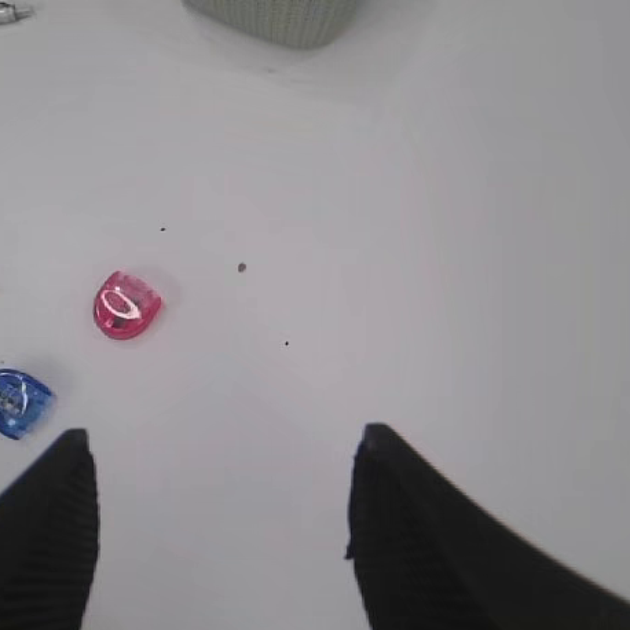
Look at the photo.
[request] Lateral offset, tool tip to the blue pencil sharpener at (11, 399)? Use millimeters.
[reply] left 122 mm
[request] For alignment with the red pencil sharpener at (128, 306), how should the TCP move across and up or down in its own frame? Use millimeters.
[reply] left 53 mm, down 102 mm
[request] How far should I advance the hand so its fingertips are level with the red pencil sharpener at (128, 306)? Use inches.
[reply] ~11 in
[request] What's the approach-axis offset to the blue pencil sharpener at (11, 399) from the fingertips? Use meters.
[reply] ~0.25 m
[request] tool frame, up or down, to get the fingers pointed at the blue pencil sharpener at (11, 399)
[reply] down
